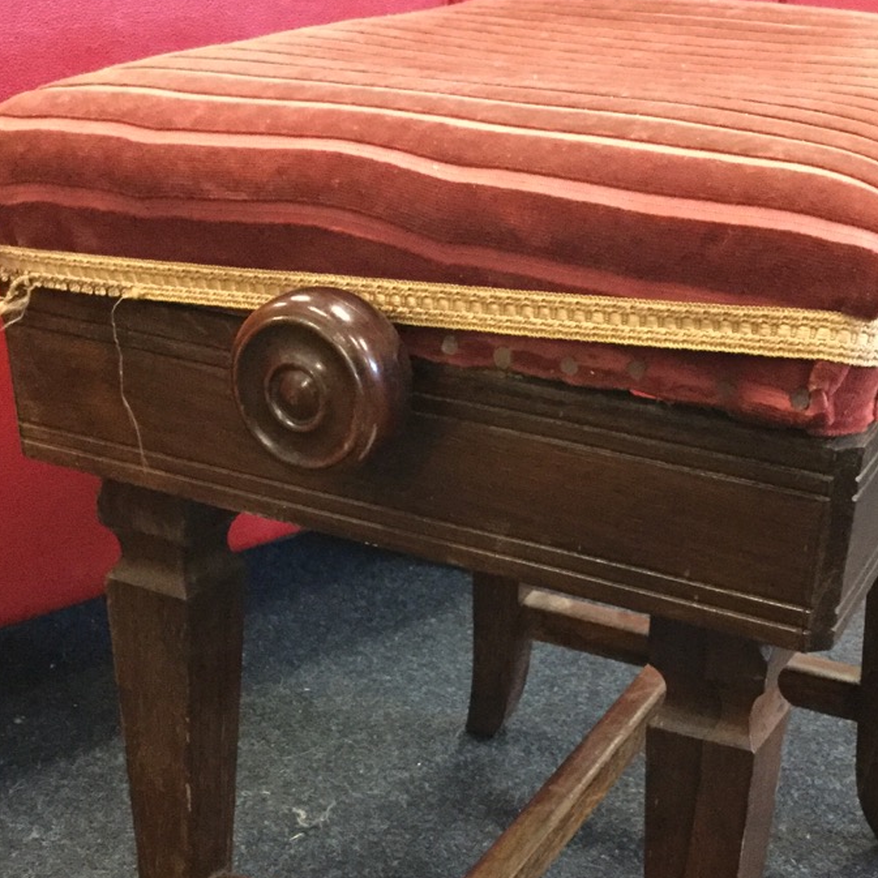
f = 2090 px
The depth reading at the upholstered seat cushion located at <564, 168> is 33.0 in.
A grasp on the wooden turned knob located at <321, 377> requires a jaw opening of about 3.0 in.
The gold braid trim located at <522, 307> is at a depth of 33.5 in.
